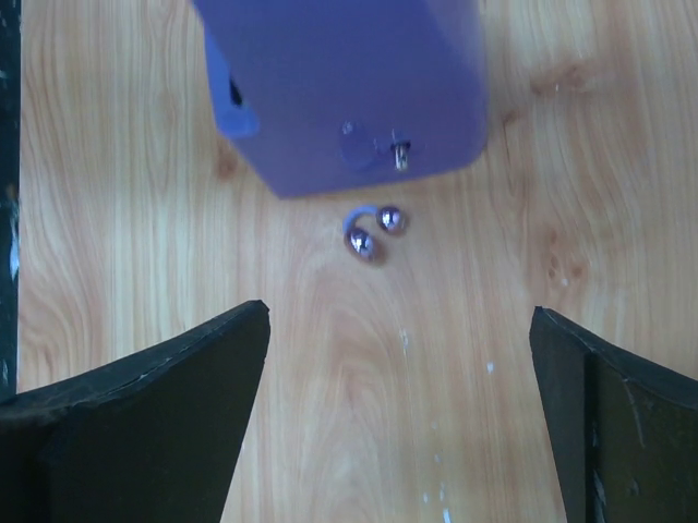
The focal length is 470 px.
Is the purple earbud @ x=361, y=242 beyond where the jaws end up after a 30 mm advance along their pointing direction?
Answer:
Yes
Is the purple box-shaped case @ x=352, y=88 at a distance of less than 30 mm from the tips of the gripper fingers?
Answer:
No
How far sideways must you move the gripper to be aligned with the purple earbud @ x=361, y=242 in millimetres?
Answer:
Left by 19 mm
